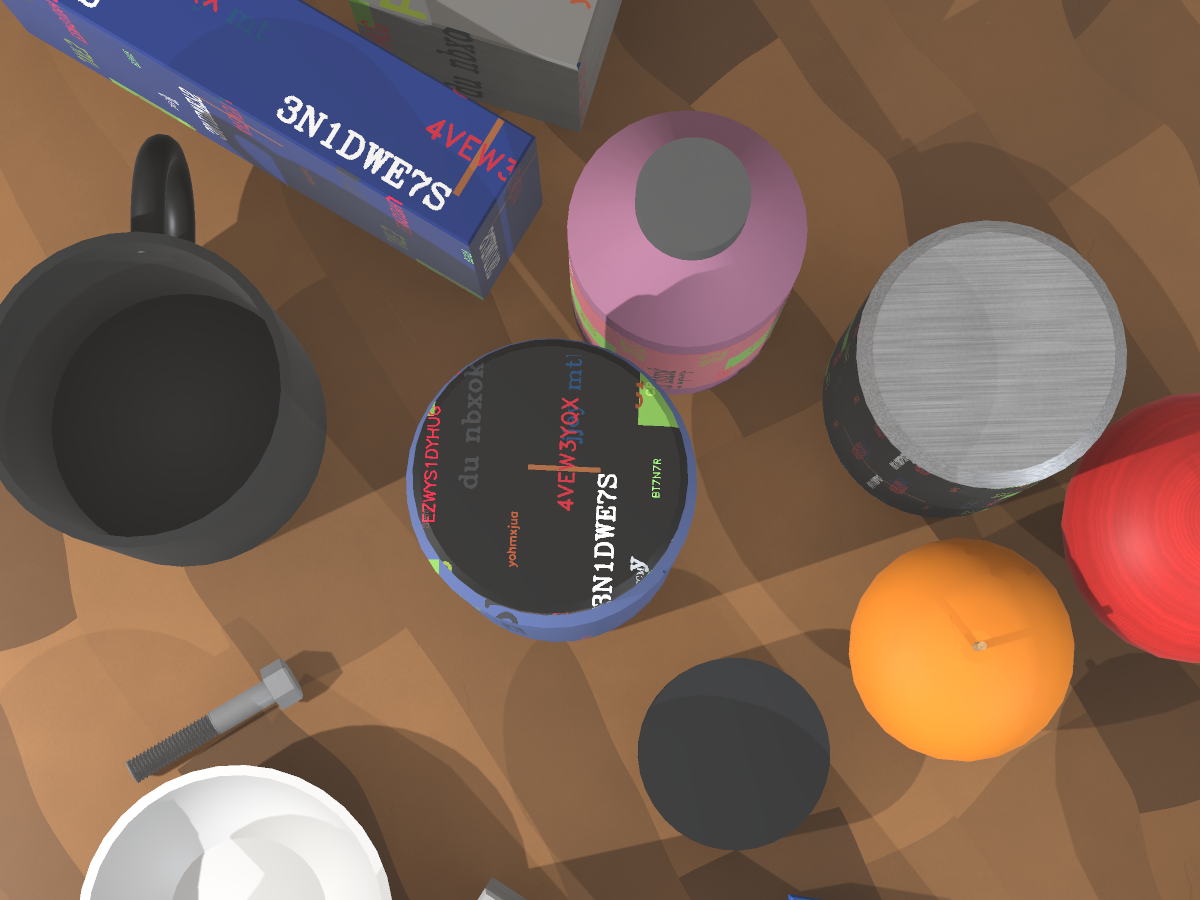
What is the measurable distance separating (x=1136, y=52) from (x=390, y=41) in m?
0.24

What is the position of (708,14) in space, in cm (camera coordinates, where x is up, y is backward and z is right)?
(14.0, -78.8, 3.5)

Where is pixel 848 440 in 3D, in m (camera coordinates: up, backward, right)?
(0.003, -0.730, 0.074)

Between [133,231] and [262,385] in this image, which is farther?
[262,385]

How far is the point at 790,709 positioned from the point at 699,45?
21.5cm

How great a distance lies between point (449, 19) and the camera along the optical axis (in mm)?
707

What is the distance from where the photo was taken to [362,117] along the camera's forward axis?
69.0 cm

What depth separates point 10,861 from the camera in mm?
759

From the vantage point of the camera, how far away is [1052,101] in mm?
785

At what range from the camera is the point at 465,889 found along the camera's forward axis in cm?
75.8

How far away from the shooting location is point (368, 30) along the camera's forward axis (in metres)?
0.74

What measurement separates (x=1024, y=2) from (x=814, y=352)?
13.3 cm

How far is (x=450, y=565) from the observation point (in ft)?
2.02

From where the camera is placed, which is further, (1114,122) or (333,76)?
(1114,122)

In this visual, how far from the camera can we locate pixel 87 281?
722 mm

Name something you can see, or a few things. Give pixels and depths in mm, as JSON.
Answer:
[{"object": "bolt", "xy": [221, 719], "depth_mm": 754}, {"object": "cap", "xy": [734, 753], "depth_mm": 741}]

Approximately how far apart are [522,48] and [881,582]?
0.19 metres
